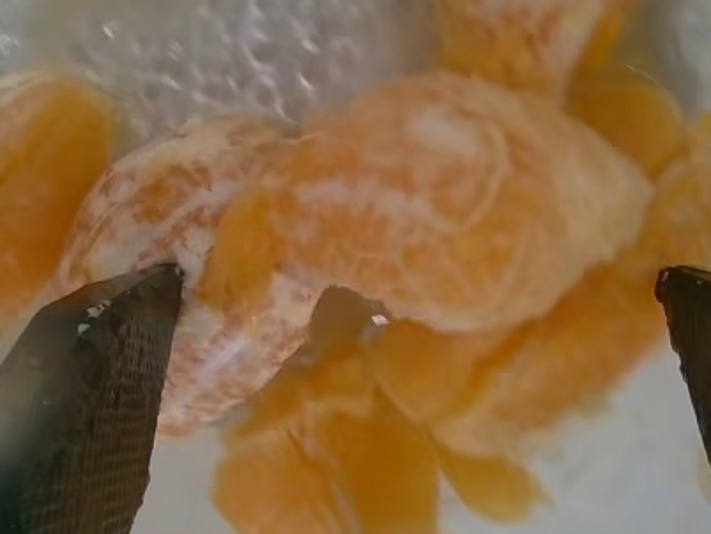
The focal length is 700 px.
Q1. Give me the depth of the orange segments at (411, 251).
Options: 12.3 centimeters | 8.0 centimeters
A1. 8.0 centimeters

Q2. How much distance separates the camera from point (167, 421)?
Options: 20.6 centimeters | 10.7 centimeters | 5.6 centimeters | 39.7 centimeters
A2. 10.7 centimeters

Q3. Looking at this photo, what's the depth of point (53, 64)?
Options: 19.6 centimeters | 6.4 centimeters | 34.2 centimeters | 11.2 centimeters
A3. 11.2 centimeters

Q4. What's the extra depth of point (184, 320) beyond point (110, 333)?
Options: 9.5 centimeters | 4.6 centimeters | 2.2 centimeters | 19.7 centimeters
A4. 2.2 centimeters

